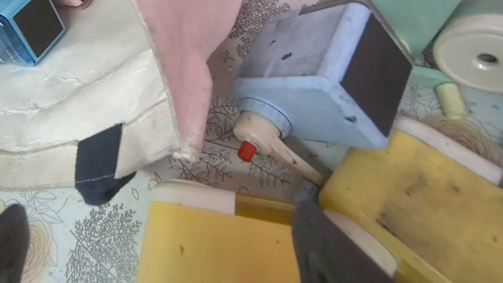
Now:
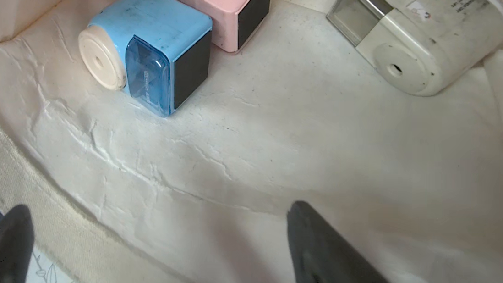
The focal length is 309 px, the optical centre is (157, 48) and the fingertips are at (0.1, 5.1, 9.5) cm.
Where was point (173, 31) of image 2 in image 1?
out of view
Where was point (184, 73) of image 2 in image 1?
[31, 26]
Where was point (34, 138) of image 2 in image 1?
out of view
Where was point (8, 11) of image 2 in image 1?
out of view
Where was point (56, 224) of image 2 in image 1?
out of view
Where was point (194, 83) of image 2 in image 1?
[51, 35]
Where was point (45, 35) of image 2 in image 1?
out of view
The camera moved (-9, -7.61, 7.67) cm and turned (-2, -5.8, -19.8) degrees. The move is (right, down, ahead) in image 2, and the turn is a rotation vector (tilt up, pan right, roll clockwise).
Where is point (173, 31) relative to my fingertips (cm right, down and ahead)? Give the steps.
Same point in image 1: out of view, so can't triangulate
Estimated depth ≈ 20.2 cm
Right of the camera = (x − centre x) × depth ÷ focal length = (173 − 157) × 20.2 ÷ 309 = 1.0 cm
Down from the camera = (y − centre y) × depth ÷ focal length = (31 − 48) × 20.2 ÷ 309 = -1.1 cm
Offset = (right, down, depth) − fingertips = (1.0, -1.1, 20.2) − (0.1, 5.1, 9.5) = (0.9, -6.2, 10.7) cm
Between the fingers? no
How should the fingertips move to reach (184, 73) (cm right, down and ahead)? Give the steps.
Same point in image 1: (31, 26)
Lens distortion: small
With the camera's turn undone = (31, 26) rotated by (2, 5.8, 19.8) degrees = (81, -19)
Disparity in x = 81 − 184 = -103 px
Pixels from centre = 81 − 157 = -76 px
Depth = (focal length × move right − pixels from centre × move ahead) ÷ disparity = (309 × (-9) − (-76) × 7.67) ÷ (-103) = (-2781 − (-582.92)) ÷ (-103) = -2198.08 ÷ (-103) = 21.3 cm
Right of the camera = (x − centre x) × depth ÷ focal length = (184 − 157) × 21.3 ÷ 309 = 1.9 cm
Down from the camera = (y − centre y) × depth ÷ focal length = (73 − 48) × 21.3 ÷ 309 = 1.7 cm
Offset = (right, down, depth) − fingertips = (1.9, 1.7, 21.3) − (0.1, 5.1, 9.5) = (1.8, -3.4, 11.8) cm
Between the fingers? no
